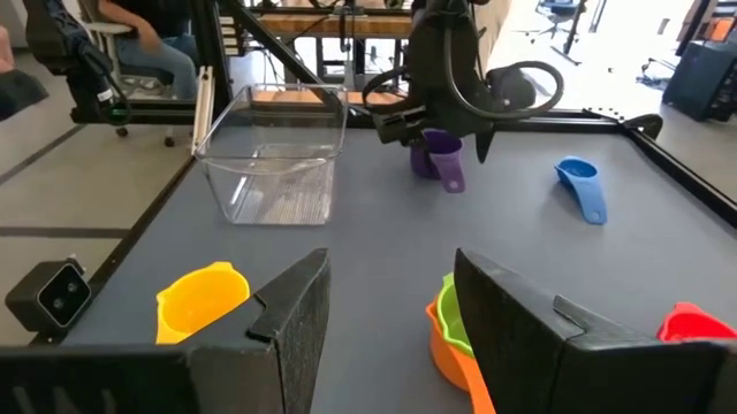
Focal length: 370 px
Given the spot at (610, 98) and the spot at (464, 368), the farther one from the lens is the spot at (610, 98).
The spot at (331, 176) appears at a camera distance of 43 centimeters.
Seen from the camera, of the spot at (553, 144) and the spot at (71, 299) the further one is the spot at (553, 144).
